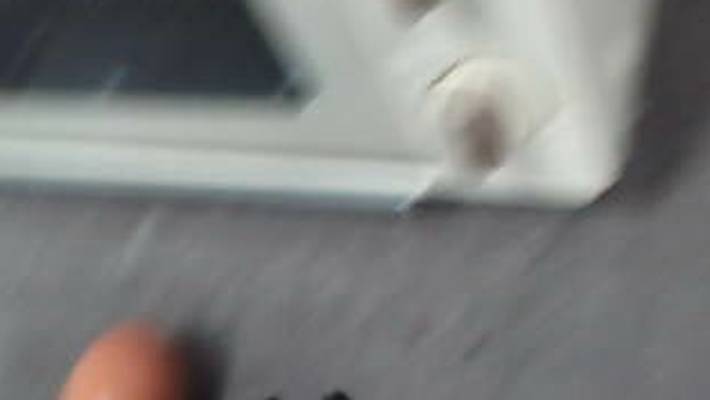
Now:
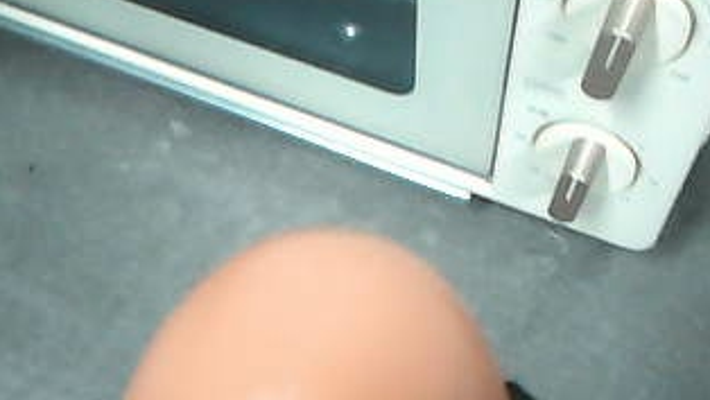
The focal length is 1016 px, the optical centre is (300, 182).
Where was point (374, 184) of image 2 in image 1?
[344, 219]
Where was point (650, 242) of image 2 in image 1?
[609, 176]
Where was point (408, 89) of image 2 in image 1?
[315, 95]
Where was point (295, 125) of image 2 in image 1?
[245, 178]
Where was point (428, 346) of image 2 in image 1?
moved
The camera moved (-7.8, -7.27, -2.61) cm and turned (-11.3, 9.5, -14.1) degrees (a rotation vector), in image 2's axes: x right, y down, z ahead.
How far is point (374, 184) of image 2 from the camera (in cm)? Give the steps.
Match in image 1: (344, 219)
Lens distortion: small
Corrected for the turn = (344, 219) rotated by (11.3, -9.5, 14.1) degrees = (190, 7)
Parallax in x = 190 - 374 = -184 px
Pixels from centre = 190 - 300 = -110 px
Depth = (focal length · move right - pixels from centre · move ahead) / parallax = (1016 · (-7.8) - (-110) · (-2.61)) / (-184) = (-7924.8 - 287.1) / (-184) = -8211.9 / (-184) = 44.6 cm
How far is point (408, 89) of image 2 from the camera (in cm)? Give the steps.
Match in image 1: (315, 95)
Lens distortion: small
Corrected for the turn = (315, 95) rotated by (11.3, -9.5, 14.1) degrees = (191, -128)
Parallax in x = 191 - 408 = -217 px
Pixels from centre = 191 - 300 = -109 px
Depth = (focal length · move right - pixels from centre · move ahead) / parallax = (1016 · (-7.8) - (-109) · (-2.61)) / (-217) = (-7924.8 - 284.49) / (-217) = -8209.29 / (-217) = 37.8 cm
